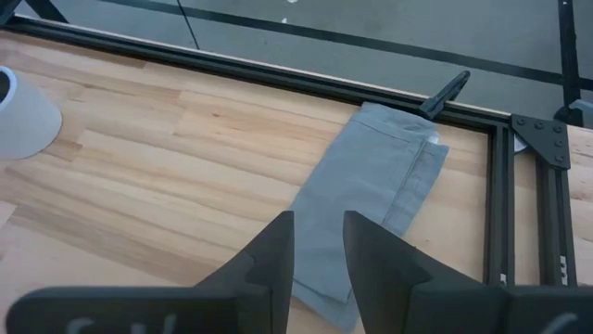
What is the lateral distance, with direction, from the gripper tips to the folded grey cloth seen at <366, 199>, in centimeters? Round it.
right by 7

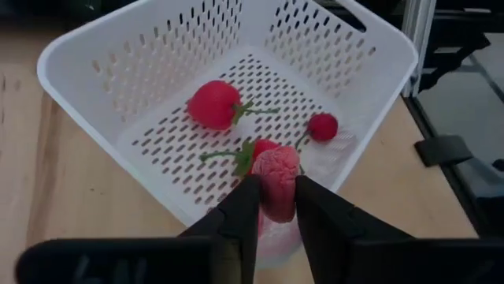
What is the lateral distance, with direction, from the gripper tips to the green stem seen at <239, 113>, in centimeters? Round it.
left by 2

